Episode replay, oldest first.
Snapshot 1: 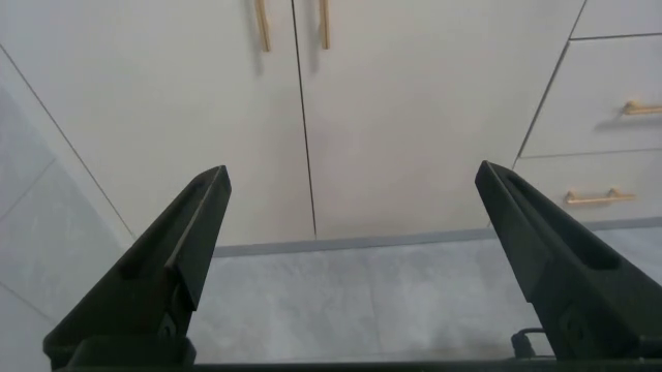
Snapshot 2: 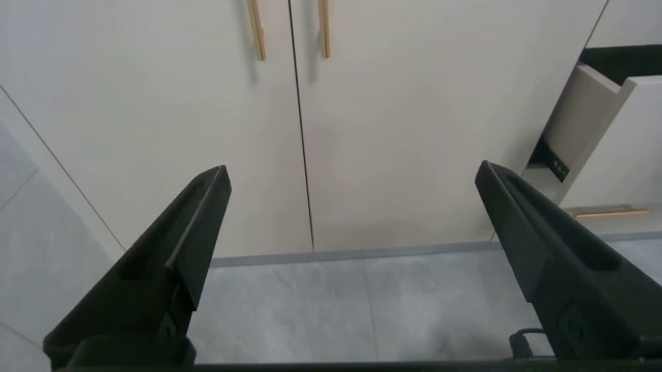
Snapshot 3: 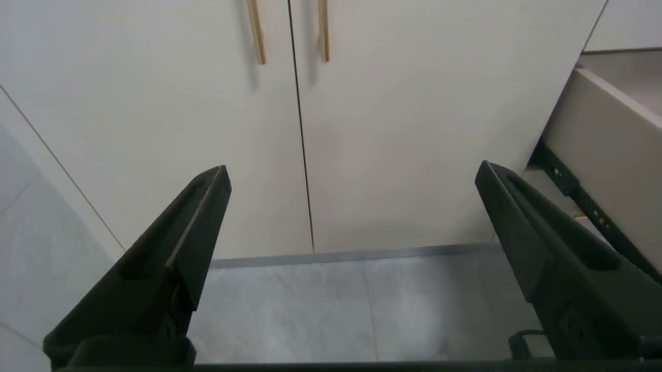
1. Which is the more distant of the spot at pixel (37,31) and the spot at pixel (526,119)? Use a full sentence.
Looking at the spot at pixel (37,31) and the spot at pixel (526,119), the one further back is the spot at pixel (526,119).
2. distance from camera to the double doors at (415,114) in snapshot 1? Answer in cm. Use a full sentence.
Along the camera's viewing axis, the double doors at (415,114) in snapshot 1 is 55.4 cm out.
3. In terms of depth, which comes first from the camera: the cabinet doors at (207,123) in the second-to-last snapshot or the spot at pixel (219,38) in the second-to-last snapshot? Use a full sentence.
Of the spot at pixel (219,38) in the second-to-last snapshot and the cabinet doors at (207,123) in the second-to-last snapshot, the one nearer the lens is the spot at pixel (219,38) in the second-to-last snapshot.
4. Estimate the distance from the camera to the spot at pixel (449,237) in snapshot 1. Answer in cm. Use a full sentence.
The camera depth at the spot at pixel (449,237) in snapshot 1 is 86.5 cm.
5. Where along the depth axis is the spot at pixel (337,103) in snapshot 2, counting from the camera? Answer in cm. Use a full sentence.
The range from the camera to the spot at pixel (337,103) in snapshot 2 is 48.6 cm.
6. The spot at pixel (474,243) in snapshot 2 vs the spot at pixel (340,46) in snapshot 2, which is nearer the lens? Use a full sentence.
Comparing the spot at pixel (474,243) in snapshot 2 and the spot at pixel (340,46) in snapshot 2, the smaller distance from the camera belongs to the spot at pixel (340,46) in snapshot 2.
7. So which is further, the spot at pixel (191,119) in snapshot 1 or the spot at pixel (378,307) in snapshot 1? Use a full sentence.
Of the two, the spot at pixel (191,119) in snapshot 1 and the spot at pixel (378,307) in snapshot 1, the farther is the spot at pixel (378,307) in snapshot 1.
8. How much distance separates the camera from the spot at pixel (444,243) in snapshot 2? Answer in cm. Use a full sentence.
The range from the camera to the spot at pixel (444,243) in snapshot 2 is 74.4 cm.
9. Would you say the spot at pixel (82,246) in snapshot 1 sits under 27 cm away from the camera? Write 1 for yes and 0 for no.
0
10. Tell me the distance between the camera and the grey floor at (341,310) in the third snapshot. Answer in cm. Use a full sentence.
The camera's distance to the grey floor at (341,310) in the third snapshot comes out to 75.1 cm.
